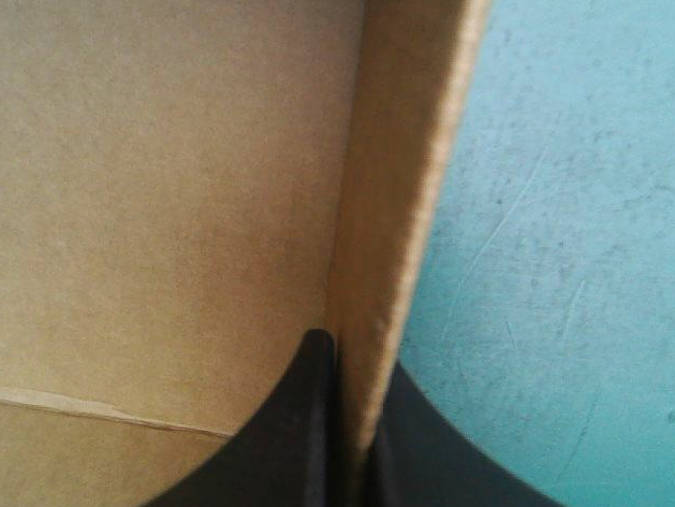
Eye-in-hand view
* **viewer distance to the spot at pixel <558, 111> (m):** 0.23
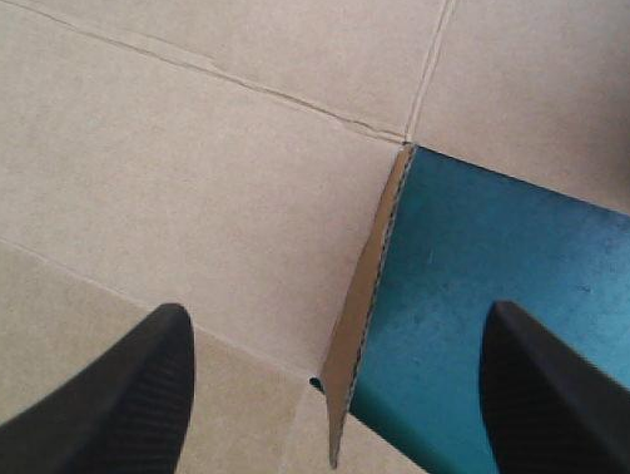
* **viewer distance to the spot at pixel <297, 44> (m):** 0.25
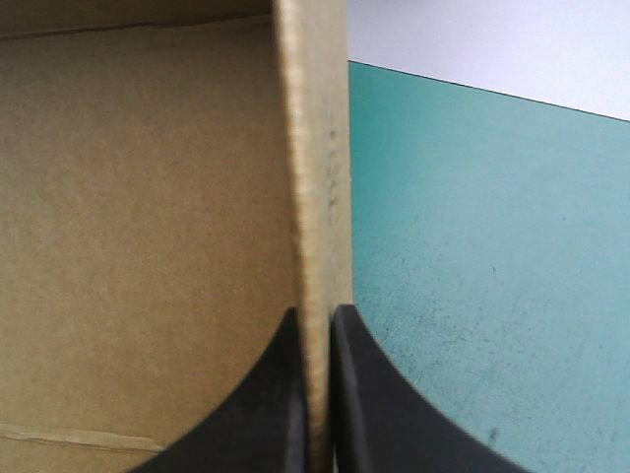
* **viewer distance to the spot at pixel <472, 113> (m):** 0.56
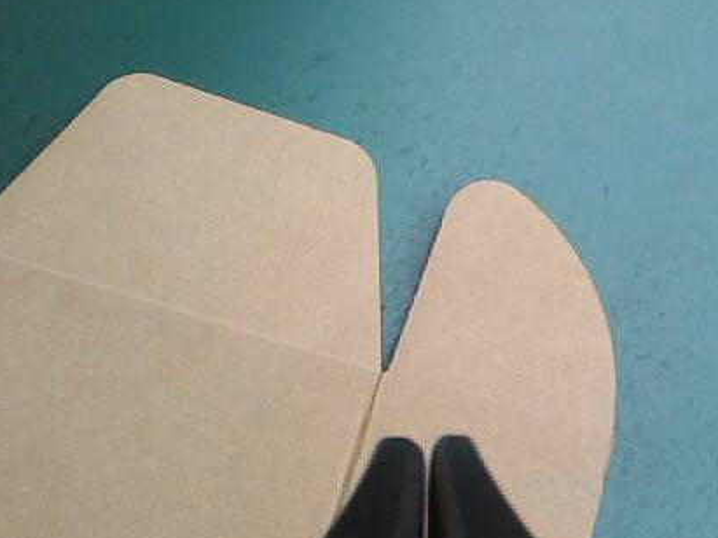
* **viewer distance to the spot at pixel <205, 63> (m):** 0.40
